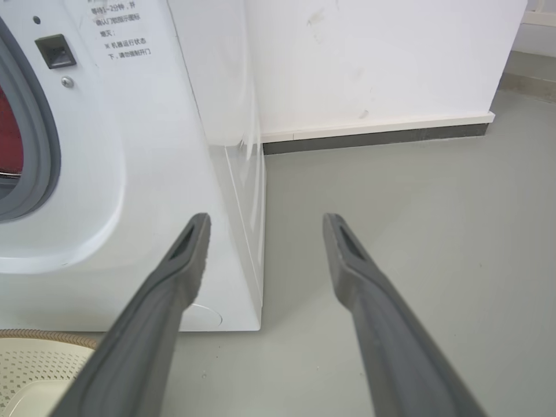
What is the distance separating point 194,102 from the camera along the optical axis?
0.709 feet

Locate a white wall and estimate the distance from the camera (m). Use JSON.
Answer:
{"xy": [355, 58], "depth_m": 0.745}

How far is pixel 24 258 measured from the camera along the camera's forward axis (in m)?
0.37

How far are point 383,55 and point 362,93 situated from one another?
0.10 metres

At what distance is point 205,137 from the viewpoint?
0.24 m

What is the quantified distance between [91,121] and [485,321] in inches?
25.43

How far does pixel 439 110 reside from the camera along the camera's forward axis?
0.84 meters

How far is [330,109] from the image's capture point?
842mm

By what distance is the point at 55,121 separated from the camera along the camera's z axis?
24.1cm

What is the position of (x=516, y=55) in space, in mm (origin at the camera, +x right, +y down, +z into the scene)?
(971, -624, 1170)

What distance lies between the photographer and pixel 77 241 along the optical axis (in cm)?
34.8

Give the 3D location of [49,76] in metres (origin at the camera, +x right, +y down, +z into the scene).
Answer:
(-0.183, -0.106, 0.213)

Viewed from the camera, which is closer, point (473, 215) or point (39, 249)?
point (39, 249)

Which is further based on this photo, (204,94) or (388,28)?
(388,28)

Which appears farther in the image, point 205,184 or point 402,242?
point 402,242

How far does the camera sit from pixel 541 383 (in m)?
0.43

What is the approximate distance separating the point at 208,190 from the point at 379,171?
0.66 metres

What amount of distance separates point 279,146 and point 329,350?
0.62 metres
